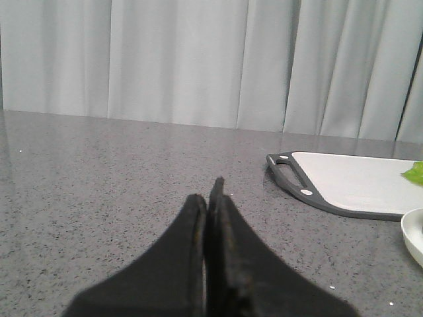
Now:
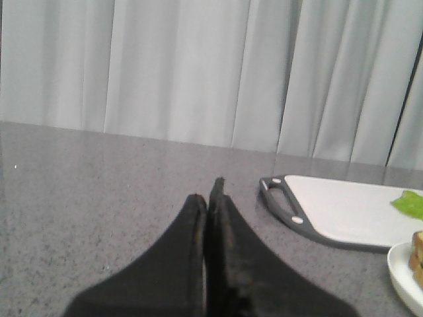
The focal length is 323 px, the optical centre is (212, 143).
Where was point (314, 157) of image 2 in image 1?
[321, 135]
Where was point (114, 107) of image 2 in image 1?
[116, 92]
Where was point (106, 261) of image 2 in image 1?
[114, 234]
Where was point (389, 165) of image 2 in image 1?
[398, 140]
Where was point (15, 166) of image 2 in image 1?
[20, 151]
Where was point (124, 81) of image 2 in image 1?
[126, 64]
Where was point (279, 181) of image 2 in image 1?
[287, 157]
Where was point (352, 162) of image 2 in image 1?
[360, 138]
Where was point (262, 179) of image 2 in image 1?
[269, 156]
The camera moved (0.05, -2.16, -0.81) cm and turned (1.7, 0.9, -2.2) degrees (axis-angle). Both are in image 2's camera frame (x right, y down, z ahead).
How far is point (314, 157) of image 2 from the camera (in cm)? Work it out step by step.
Match in image 1: (321, 135)
Lens distortion: small
Corrected for the turn = (321, 135) rotated by (-1.7, -0.9, 2.2) degrees = (315, 149)
Disparity in y = 149 − 157 = -8 px, too small to triangulate
Depth by eye ≈ 80.8 cm
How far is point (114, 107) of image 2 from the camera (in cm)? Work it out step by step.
Match in image 1: (116, 92)
Lens distortion: small
Corrected for the turn = (116, 92) rotated by (-1.7, -0.9, 2.2) degrees = (113, 98)
Disparity in y = 98 − 107 = -9 px, too small to triangulate
Depth by eye ≈ 76.8 cm
